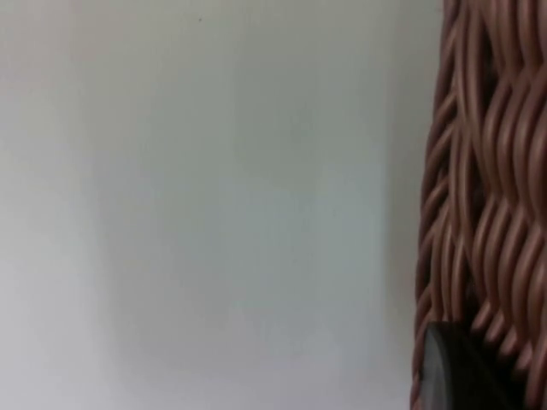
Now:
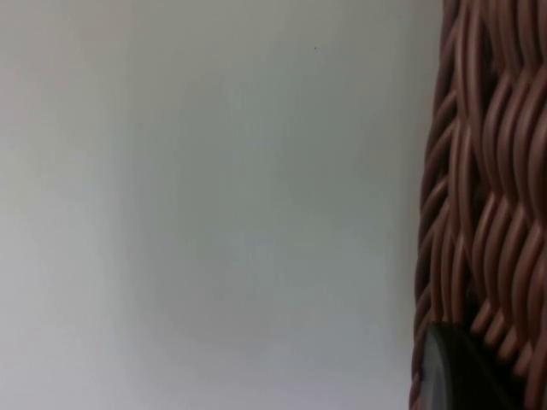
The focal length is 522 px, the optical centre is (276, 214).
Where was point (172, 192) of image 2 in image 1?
[69, 217]
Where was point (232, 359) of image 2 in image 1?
[183, 376]
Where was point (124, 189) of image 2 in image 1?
[12, 225]
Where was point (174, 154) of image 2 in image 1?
[60, 174]
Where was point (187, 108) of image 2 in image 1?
[62, 120]
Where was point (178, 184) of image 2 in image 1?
[73, 207]
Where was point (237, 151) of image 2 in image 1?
[134, 157]
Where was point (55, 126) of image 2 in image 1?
out of view
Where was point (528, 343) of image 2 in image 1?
on the gripper
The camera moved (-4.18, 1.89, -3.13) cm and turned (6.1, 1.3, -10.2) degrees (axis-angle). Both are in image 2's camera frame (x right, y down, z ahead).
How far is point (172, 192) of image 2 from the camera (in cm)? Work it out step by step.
Match in image 1: (69, 217)
Lens distortion: small
Corrected for the turn = (69, 217) rotated by (-6.1, -1.3, 10.2) degrees = (52, 234)
Parallax in x = 52 - 172 = -120 px
Pixels from centre = 52 - 276 = -224 px
Depth = (focal length * move right - pixels from centre * move ahead) / parallax = (522 * (-4.18) - (-224) * (-3.13)) / (-120) = (-2181.96 - 701.12) / (-120) = -2883.08 / (-120) = 24.0 cm
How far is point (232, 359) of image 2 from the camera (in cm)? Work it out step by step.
Match in image 1: (183, 376)
Lens distortion: small
Corrected for the turn = (183, 376) rotated by (-6.1, -1.3, 10.2) degrees = (133, 419)
Parallax in x = 133 - 232 = -99 px
Pixels from centre = 133 - 276 = -143 px
Depth = (focal length * move right - pixels from centre * move ahead) / parallax = (522 * (-4.18) - (-143) * (-3.13)) / (-99) = (-2181.96 - 447.59) / (-99) = -2629.55 / (-99) = 26.6 cm
